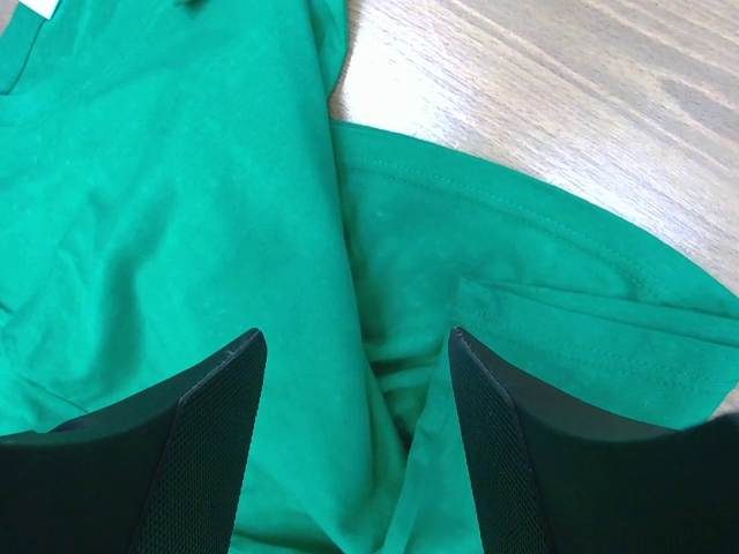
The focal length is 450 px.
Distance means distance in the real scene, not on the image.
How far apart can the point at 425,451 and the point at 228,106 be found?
183 millimetres

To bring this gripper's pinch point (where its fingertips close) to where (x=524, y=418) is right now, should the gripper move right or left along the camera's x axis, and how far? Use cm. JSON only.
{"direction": "right", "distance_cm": 3.2}

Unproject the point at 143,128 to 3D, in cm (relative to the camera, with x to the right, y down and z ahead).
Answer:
(-11.4, -7.5, 22.3)

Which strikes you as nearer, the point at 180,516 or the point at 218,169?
the point at 180,516

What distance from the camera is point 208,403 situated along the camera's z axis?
100mm

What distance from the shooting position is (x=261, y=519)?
10.44 inches

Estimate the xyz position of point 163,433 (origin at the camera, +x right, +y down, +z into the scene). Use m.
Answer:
(-0.037, 0.027, 0.079)

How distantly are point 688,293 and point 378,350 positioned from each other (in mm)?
138

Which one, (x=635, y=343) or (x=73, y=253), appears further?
(x=73, y=253)

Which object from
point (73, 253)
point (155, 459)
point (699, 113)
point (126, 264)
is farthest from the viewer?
point (73, 253)

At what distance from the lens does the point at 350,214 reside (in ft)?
0.73

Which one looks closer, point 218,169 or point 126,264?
point 218,169

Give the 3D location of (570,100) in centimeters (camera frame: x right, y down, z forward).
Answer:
(8.5, -7.7, 19.3)

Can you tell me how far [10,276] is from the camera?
0.956 feet

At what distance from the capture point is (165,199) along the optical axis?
8.53 inches

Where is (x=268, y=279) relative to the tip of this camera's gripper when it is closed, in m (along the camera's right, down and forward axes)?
(-0.042, -0.019, 0.060)

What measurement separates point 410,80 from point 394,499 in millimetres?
196

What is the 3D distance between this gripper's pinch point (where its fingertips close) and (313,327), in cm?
6.2

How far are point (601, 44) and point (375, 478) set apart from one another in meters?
0.22

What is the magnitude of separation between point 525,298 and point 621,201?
0.189ft

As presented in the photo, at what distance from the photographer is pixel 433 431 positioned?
216 millimetres

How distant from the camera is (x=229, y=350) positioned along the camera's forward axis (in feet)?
0.41

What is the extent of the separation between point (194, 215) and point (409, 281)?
10.7 cm

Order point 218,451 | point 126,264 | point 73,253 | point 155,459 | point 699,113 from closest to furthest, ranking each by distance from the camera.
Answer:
point 155,459, point 218,451, point 699,113, point 126,264, point 73,253

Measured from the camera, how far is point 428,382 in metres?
0.22

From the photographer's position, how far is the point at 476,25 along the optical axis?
19.9 cm

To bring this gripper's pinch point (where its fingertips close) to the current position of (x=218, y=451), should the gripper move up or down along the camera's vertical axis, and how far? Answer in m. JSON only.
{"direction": "down", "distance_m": 0.021}
